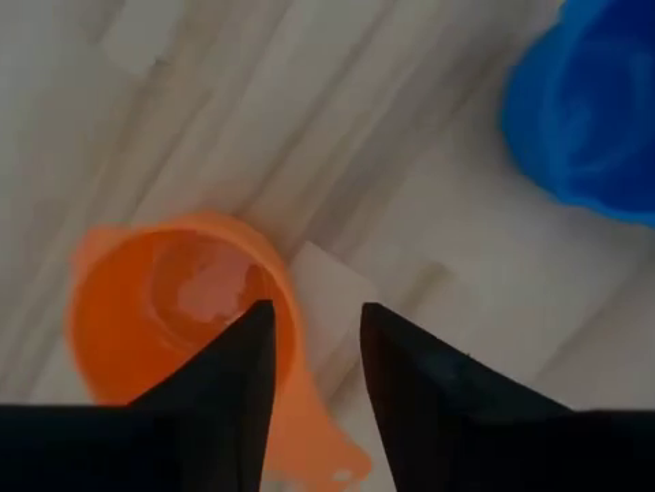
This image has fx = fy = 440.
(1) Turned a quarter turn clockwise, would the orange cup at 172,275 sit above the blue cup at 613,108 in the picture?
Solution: Yes
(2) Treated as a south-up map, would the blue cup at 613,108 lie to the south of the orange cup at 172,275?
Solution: Yes
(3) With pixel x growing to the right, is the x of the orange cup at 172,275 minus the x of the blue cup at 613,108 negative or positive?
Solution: Negative
